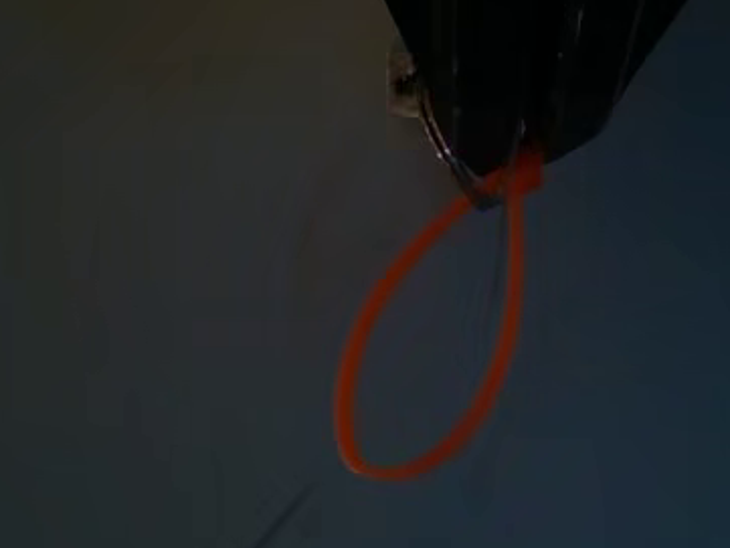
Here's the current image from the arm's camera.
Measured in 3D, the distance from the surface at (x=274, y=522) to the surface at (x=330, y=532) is 1 cm.
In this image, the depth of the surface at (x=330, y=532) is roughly 15 cm.
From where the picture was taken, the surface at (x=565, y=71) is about 8 cm away.
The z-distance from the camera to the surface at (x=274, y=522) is 15 cm.
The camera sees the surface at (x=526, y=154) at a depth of 9 cm.
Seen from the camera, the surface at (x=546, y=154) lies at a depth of 9 cm.
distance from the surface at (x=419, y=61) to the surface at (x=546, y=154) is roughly 2 cm
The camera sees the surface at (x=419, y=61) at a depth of 8 cm.
